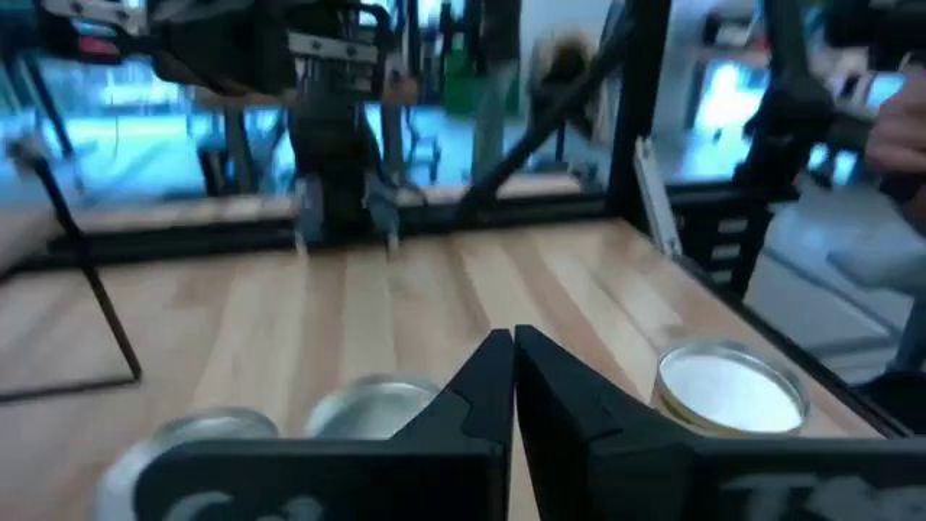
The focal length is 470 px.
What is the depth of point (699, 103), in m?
3.765
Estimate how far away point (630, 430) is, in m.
0.060
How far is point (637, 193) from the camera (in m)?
0.607
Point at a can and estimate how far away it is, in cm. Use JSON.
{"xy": [731, 395], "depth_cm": 21.9}
